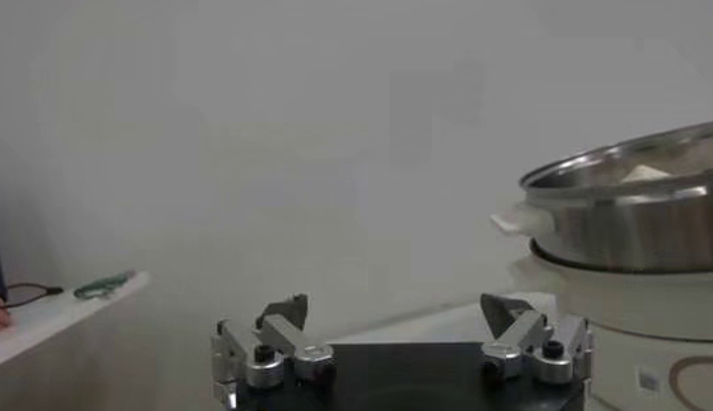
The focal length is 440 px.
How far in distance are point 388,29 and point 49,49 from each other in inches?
22.58

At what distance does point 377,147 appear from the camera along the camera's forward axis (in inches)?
28.68

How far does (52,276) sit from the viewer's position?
803 mm

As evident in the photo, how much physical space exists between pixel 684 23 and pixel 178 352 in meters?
1.031

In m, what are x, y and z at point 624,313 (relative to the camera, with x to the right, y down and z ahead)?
(0.215, 0.086, 0.339)

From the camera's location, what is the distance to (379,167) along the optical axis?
733 mm

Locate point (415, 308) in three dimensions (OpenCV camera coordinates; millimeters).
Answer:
(105, 180, 765)

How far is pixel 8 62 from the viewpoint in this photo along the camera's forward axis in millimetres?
755

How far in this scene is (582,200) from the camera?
342mm

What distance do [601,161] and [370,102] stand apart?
36.0cm

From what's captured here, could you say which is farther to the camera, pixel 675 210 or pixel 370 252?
pixel 370 252

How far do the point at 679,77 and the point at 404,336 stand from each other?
616 mm

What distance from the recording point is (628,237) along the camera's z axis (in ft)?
1.045

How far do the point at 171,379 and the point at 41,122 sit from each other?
1.674 feet

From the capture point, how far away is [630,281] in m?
0.325

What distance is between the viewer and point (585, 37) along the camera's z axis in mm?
682

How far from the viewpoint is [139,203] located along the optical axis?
772 millimetres

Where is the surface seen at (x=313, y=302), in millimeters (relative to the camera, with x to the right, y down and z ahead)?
(-75, 172, 776)

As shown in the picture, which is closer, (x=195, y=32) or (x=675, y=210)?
(x=675, y=210)

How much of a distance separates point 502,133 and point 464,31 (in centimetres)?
17.6

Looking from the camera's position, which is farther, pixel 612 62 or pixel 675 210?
pixel 612 62
